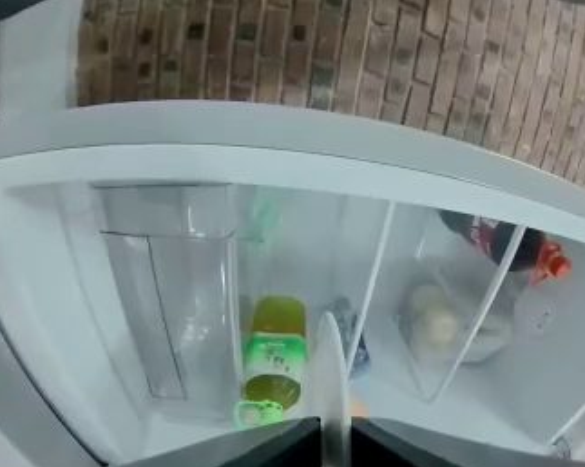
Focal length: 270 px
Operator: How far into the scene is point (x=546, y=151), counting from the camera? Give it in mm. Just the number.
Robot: 610
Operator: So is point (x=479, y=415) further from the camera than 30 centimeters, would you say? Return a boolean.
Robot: true
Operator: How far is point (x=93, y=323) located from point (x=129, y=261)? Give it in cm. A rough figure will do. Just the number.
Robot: 8
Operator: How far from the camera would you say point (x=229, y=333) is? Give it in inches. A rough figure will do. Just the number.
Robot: 12
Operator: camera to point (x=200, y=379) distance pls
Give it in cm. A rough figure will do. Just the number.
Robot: 34
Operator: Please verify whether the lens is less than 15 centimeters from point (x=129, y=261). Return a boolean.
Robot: false
